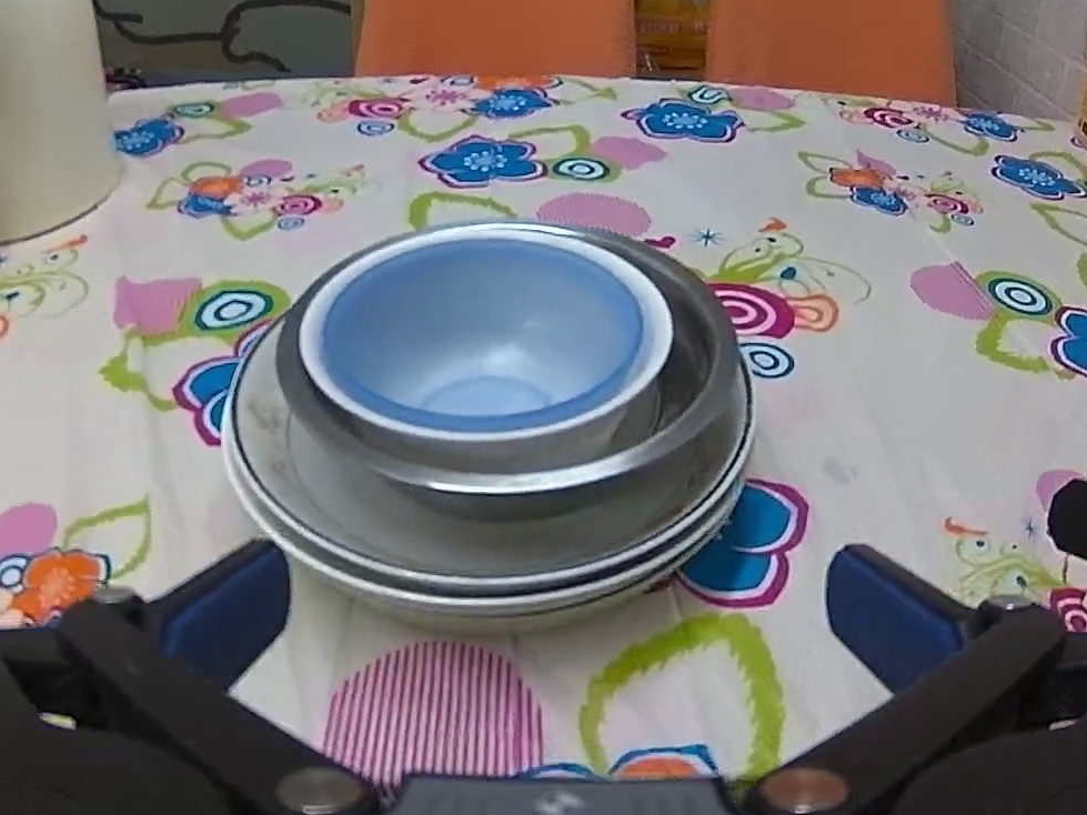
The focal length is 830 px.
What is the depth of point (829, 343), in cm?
36.7
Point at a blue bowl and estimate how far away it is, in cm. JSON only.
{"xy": [458, 334], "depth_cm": 29.8}
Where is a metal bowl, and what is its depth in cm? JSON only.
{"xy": [704, 359], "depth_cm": 25.4}
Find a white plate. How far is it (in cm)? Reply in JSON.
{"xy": [346, 510], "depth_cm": 23.3}
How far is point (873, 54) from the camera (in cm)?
105.5
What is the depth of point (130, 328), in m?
0.353
